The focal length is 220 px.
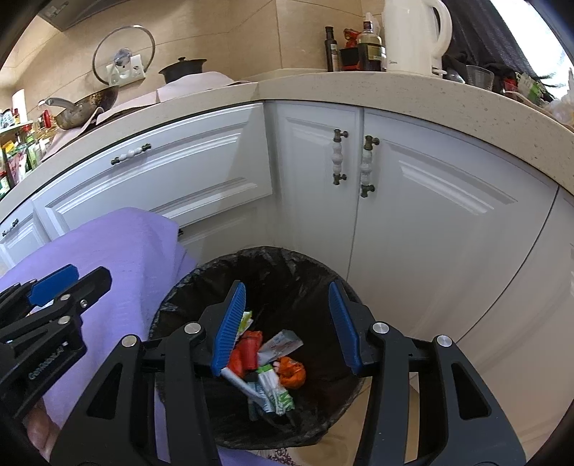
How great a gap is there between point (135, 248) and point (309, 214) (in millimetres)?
482

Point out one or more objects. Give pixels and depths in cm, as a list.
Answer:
- trash bin [258,258]: 32.7 cm

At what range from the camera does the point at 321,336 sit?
10.81 inches

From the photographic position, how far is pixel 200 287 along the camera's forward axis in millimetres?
309

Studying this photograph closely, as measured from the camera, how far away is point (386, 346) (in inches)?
2.49

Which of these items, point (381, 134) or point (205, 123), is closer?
point (381, 134)

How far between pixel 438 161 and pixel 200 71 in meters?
0.85

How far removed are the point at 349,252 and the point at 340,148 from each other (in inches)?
10.17

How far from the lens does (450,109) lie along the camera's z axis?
0.18 m

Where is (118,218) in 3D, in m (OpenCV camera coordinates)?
(-0.299, -0.023, 0.306)

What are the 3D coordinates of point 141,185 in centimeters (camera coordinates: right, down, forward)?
(-39.4, -12.4, 49.6)

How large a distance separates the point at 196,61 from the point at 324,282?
2.847 feet

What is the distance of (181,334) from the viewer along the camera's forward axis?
0.07m

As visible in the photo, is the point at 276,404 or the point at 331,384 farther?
the point at 276,404

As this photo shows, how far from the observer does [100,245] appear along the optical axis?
0.24 m

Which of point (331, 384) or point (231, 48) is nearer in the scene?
point (331, 384)

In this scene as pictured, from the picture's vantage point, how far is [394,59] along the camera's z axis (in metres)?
0.35

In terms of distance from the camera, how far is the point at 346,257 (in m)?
0.55
